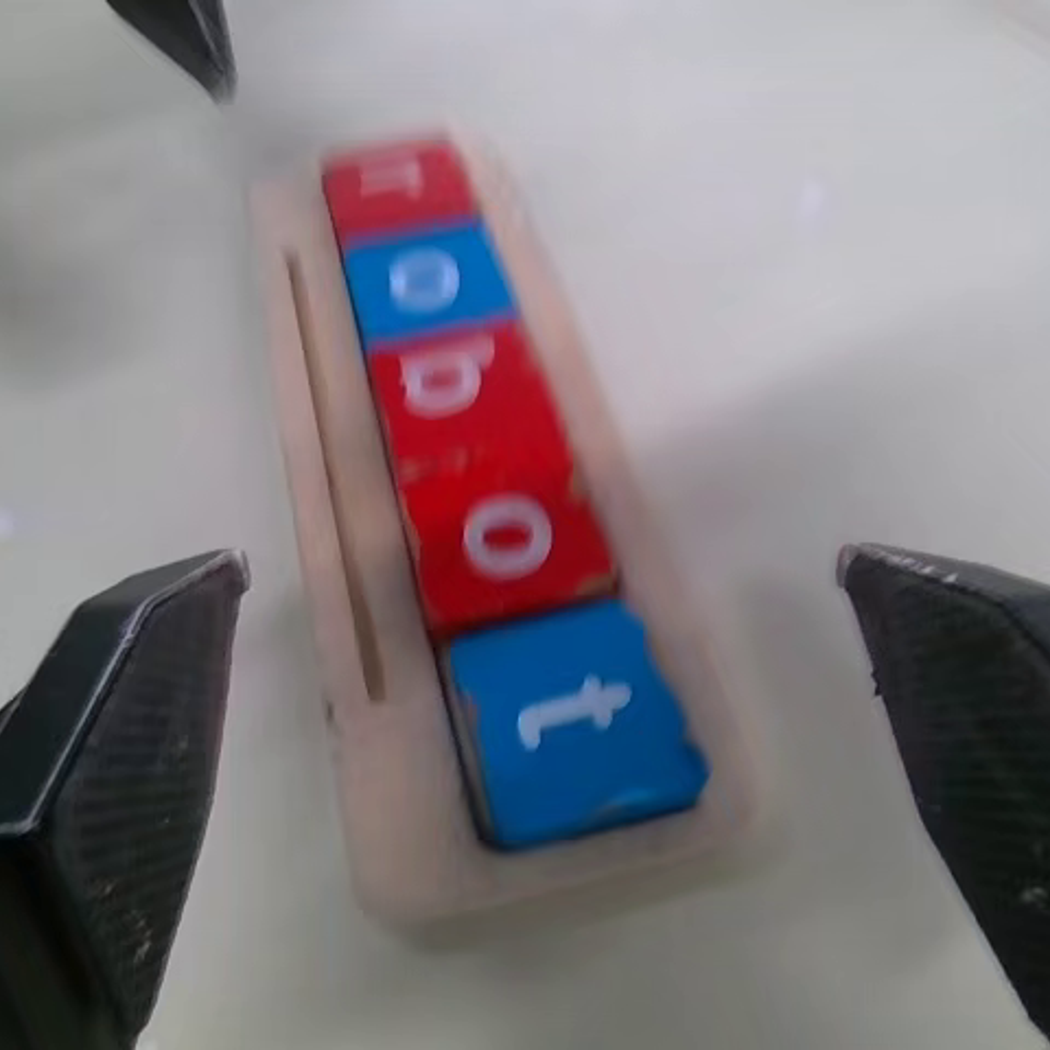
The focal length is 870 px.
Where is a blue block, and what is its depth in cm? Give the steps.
Pixel: (572, 720)
Edge pixels: (549, 616), (603, 825)
Span in the image = √((603 − 549)² + (825 − 616)²) = 216 px
Real span ≈ 2.9 cm
Depth = focal length × real span / span in the image = 870 × 2.9 / 216 = 11.7 cm
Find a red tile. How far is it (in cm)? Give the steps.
Pixel: (397, 187)
Edge pixels: (328, 201), (464, 175)
Span in the image = √((464 − 328)² + (201 − 175)²) = 138 px
Real span ≈ 3.0 cm
Depth = focal length × real span / span in the image = 870 × 3.0 / 138 = 18.9 cm
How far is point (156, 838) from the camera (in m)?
0.072
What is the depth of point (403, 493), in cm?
14.1
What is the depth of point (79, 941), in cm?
6.1
